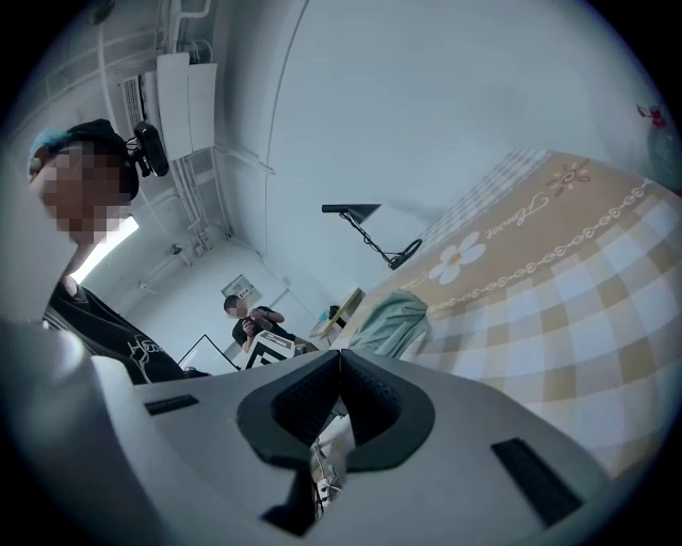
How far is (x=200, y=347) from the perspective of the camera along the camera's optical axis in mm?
1542

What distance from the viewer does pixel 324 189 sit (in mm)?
1155

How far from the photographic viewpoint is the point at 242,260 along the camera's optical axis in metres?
2.68

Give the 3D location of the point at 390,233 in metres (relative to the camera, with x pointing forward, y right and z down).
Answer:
(1.075, 0.349, -0.266)

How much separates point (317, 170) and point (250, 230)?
1794 millimetres

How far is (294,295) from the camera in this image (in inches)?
111.10

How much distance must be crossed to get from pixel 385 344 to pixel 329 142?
3.826 ft

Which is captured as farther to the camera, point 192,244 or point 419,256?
point 192,244

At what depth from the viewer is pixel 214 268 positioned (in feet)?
7.94

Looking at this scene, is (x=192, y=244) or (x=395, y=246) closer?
(x=395, y=246)

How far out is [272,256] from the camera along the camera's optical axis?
2.47 meters

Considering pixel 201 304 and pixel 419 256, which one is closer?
pixel 419 256

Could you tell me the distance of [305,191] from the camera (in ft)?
4.17

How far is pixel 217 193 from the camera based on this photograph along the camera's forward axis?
1.93 m

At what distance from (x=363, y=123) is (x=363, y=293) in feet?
4.88

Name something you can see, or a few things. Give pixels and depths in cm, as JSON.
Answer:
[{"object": "umbrella", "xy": [389, 319], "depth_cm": 21.4}]

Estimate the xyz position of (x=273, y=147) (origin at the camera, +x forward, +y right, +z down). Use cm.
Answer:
(113.5, -58.0, -107.2)

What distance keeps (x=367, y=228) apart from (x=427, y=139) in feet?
2.29
